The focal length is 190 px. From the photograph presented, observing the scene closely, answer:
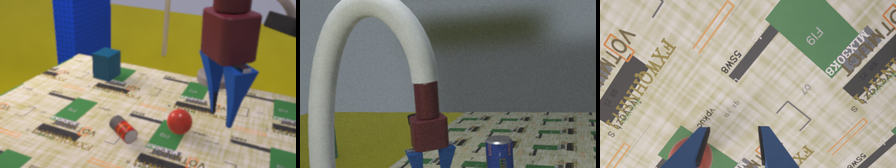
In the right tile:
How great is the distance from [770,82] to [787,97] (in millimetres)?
25

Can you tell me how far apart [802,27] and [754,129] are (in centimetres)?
11.5

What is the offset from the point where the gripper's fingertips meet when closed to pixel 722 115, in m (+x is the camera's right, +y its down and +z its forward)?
(-0.016, -0.002, 0.049)

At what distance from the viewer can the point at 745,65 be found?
0.602 ft

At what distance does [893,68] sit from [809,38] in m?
0.093

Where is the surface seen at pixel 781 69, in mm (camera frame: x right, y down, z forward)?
(33, -14, 185)

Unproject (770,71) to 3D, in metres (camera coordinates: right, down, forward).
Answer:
(0.022, -0.013, 0.186)

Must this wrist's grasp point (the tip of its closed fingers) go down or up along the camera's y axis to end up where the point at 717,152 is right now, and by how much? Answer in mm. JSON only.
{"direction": "down", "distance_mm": 42}

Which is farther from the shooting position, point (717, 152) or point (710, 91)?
point (717, 152)

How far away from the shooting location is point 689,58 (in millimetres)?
180

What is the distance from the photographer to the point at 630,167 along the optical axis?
0.213m

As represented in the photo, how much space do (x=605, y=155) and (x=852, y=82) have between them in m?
0.278

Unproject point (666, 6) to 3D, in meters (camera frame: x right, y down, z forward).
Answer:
(-0.074, -0.069, 0.167)

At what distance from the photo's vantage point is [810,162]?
0.711 ft

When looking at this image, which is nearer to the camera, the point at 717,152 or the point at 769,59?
the point at 769,59

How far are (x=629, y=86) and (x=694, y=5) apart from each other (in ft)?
0.341

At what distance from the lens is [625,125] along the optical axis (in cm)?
19.8

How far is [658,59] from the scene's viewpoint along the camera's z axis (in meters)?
0.180

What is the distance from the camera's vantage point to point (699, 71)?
184mm

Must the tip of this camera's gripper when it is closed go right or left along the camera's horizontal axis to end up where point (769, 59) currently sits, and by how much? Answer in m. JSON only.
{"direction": "right", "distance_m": 0.032}

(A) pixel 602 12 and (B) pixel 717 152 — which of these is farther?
(B) pixel 717 152

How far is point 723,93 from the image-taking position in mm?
191

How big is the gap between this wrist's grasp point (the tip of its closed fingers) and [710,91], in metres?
0.057

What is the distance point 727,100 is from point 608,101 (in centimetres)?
12.0

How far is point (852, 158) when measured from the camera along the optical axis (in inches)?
8.53
